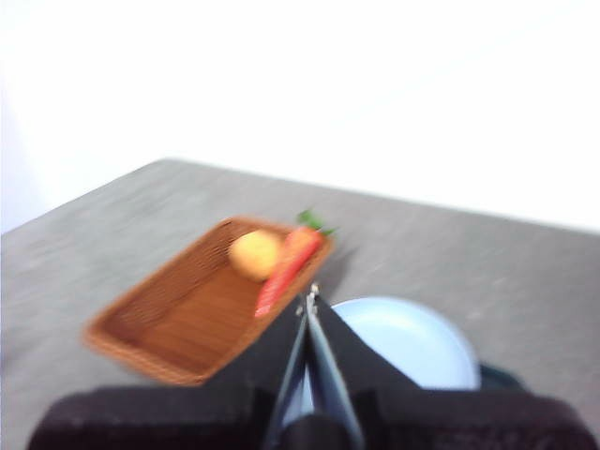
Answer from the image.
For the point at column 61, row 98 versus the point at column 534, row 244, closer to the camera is the point at column 534, row 244.
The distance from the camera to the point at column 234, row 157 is 0.980 m.
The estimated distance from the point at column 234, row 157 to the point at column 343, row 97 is 0.316 m.
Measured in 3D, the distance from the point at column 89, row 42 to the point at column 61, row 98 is 0.165 m.
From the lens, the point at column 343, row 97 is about 0.786 m away.
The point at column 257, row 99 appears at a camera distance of 0.879 m.
